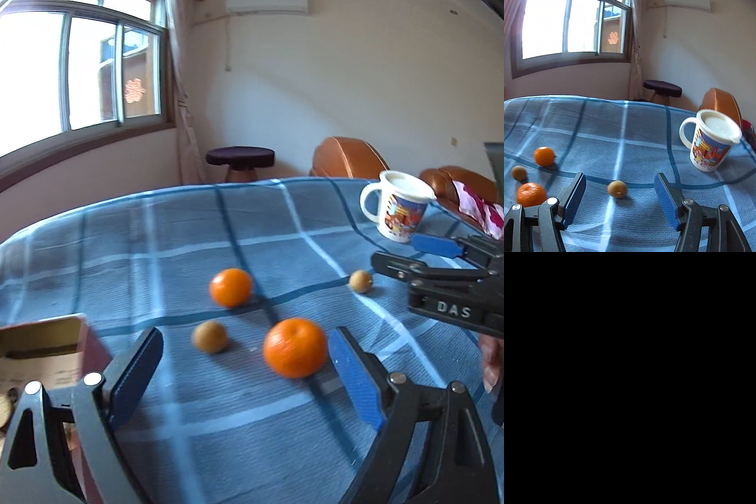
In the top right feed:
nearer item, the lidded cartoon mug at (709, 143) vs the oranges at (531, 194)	oranges
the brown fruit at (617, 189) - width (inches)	1.1
